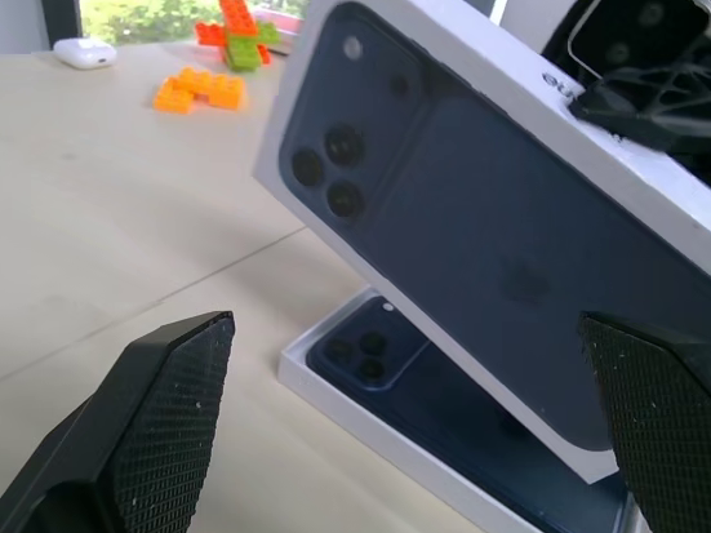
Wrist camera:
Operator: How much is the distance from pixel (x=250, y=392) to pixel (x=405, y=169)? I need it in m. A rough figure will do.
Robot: 0.13 m or so.
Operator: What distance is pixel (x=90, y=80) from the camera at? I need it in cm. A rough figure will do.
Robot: Looks like 47 cm.
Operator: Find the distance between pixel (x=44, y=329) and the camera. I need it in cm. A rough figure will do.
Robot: It's about 24 cm away.
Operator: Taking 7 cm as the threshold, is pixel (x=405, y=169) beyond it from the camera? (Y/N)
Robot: Y
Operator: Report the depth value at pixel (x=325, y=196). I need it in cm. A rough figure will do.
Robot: The camera is 19 cm from pixel (x=325, y=196).
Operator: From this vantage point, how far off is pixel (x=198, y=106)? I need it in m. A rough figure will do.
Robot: The depth is 0.48 m.
